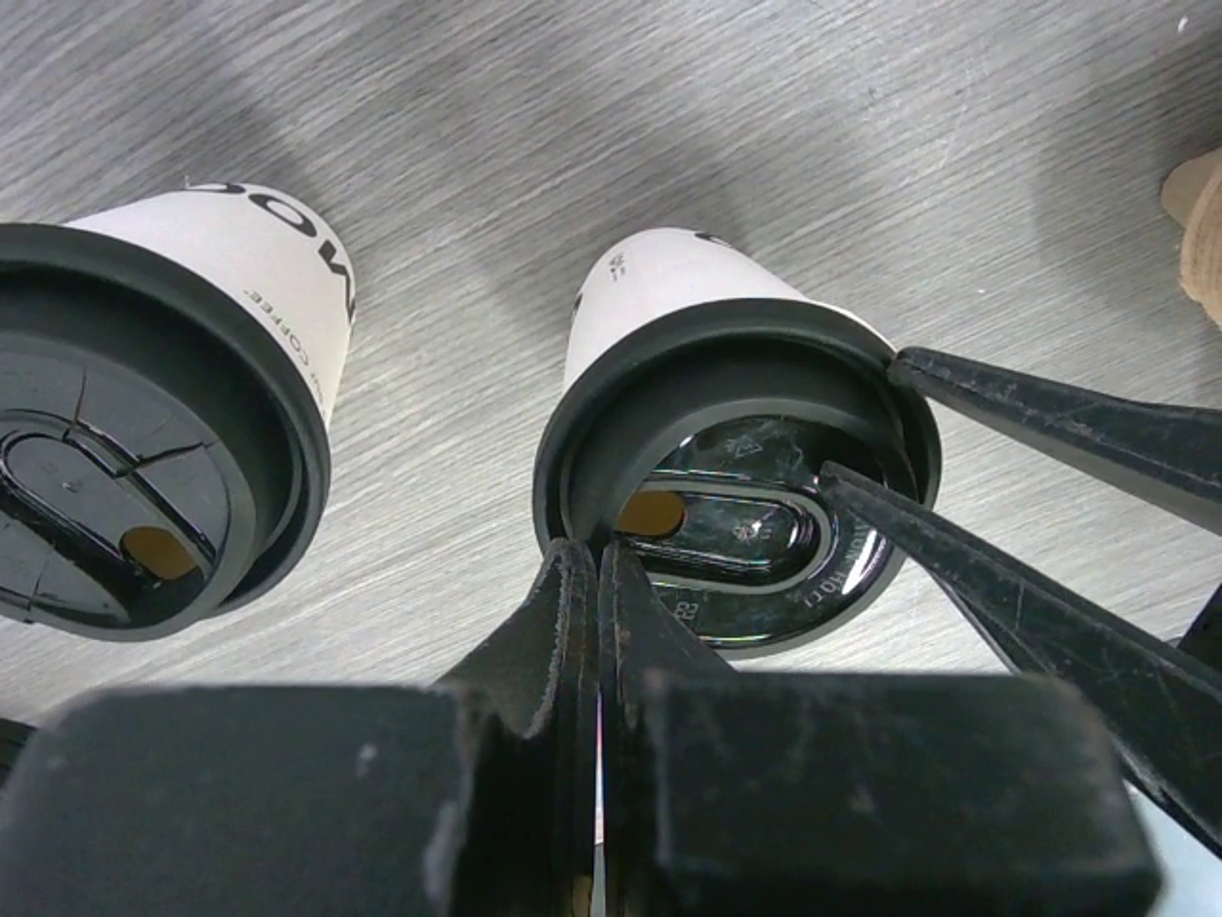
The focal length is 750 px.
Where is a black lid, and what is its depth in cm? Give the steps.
Location: (163, 444)
Endpoints: (164, 260), (164, 633)
Apparent size = 633 - 260 = 373 px
Physical size ≈ 7.4 cm
Depth = focal length * physical size / apparent size = 750 * 7.4 / 373 = 14.9 cm
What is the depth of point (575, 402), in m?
0.150
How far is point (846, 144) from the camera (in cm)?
23.5
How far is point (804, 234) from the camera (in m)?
0.249
